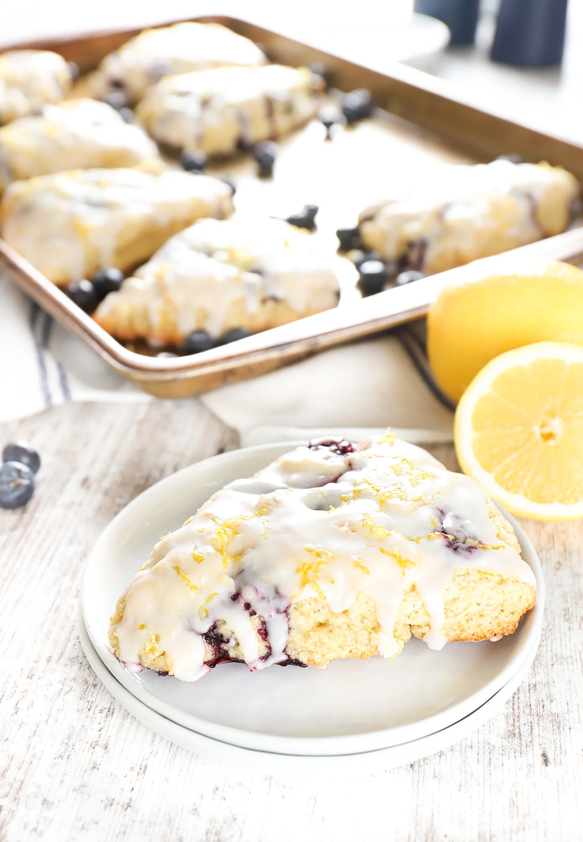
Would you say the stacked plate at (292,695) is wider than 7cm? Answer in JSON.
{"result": true}
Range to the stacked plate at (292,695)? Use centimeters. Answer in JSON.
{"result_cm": 41.1}
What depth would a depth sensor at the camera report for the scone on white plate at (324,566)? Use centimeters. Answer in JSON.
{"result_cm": 41.1}
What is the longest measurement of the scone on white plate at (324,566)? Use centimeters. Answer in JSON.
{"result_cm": 13.4}
